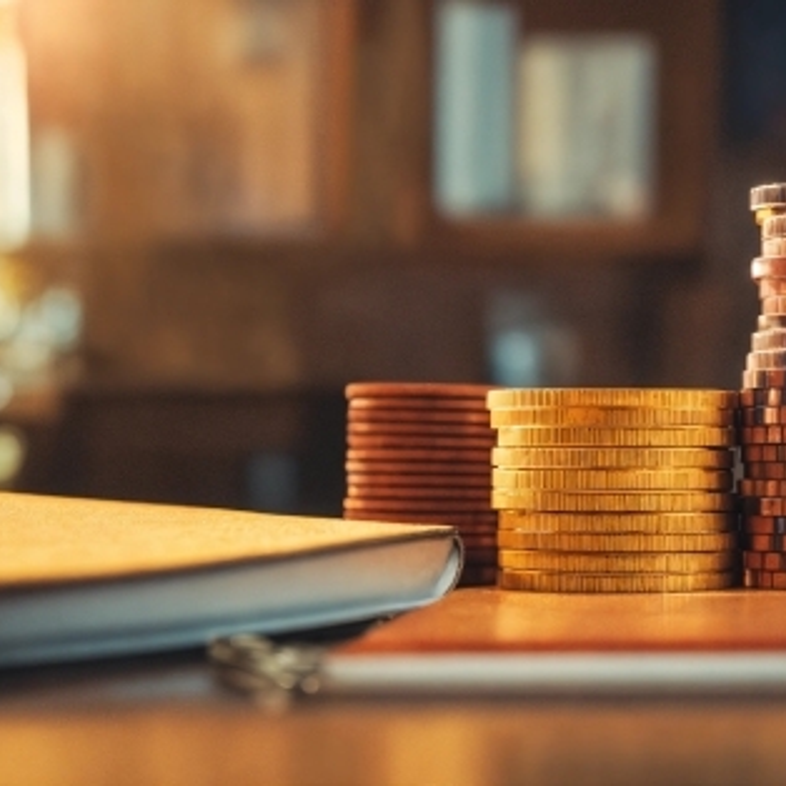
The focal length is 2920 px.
Operator: From end to end, how long is the gold coin @ (612, 399)?
Robot: 23mm
